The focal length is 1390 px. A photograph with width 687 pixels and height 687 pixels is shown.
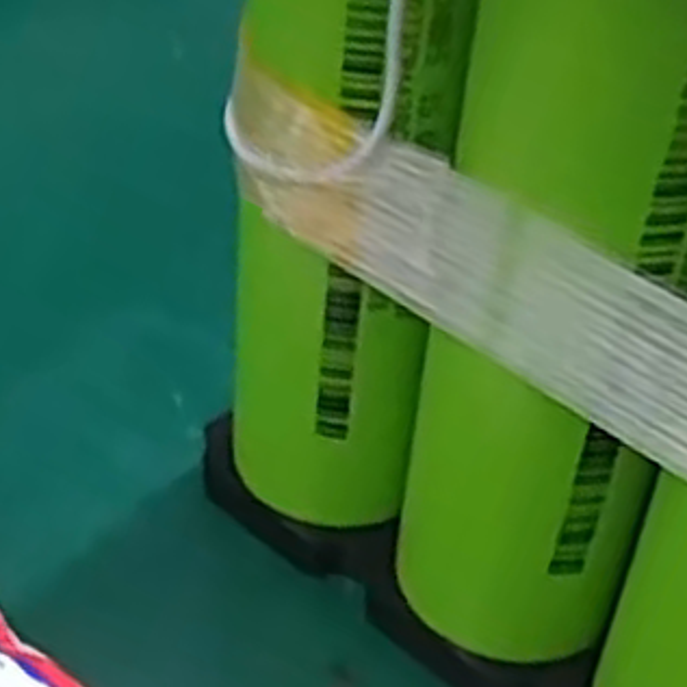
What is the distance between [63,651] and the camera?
194 millimetres

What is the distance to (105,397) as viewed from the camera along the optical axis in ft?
0.77

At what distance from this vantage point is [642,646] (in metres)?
0.19

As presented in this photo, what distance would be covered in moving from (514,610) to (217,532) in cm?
4.9

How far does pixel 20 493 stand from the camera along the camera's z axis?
0.715 ft

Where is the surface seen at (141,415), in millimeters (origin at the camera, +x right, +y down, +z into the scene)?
(-34, 12, 235)

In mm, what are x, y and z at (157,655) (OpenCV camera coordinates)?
(-27, 45, 197)

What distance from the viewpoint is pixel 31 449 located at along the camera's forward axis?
0.737ft

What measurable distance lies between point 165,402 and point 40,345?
0.083 ft

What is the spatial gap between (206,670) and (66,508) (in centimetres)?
3.8

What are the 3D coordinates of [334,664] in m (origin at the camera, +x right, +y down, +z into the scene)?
(-0.001, 0.046, 0.200)

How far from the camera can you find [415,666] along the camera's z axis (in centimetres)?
20.1

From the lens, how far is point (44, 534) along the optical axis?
212 millimetres

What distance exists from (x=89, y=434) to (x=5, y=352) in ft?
0.09

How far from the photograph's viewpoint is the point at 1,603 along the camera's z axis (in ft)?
0.66

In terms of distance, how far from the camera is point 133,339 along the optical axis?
24.8cm
